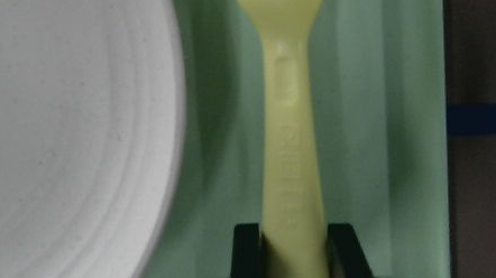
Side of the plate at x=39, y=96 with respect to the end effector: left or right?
To line up with the plate, the gripper must shift left.
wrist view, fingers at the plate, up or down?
To line up on the plate, the camera view shows the gripper should go up.
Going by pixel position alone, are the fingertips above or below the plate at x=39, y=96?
In the picture, the fingertips are below the plate at x=39, y=96.
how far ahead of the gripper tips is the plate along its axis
For the fingertips to be even with the plate, the arm must advance 6 mm.
